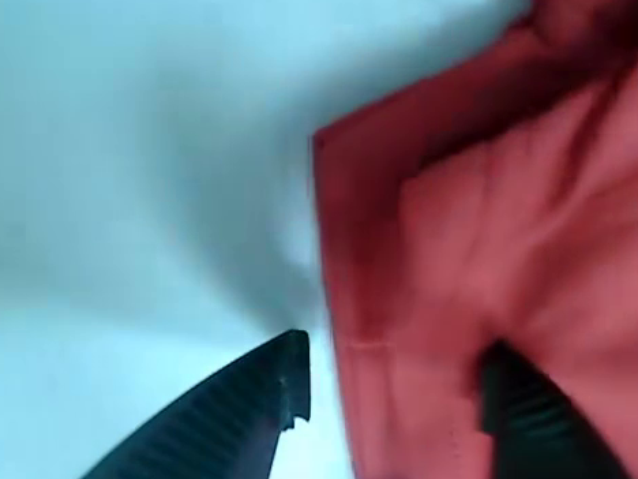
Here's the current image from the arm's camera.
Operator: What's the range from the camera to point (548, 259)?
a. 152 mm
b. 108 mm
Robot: b. 108 mm
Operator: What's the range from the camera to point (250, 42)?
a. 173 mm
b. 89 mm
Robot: b. 89 mm
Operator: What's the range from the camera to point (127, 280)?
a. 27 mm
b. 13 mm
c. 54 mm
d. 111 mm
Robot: d. 111 mm
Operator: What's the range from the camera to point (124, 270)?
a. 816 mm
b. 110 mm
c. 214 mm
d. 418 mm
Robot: b. 110 mm
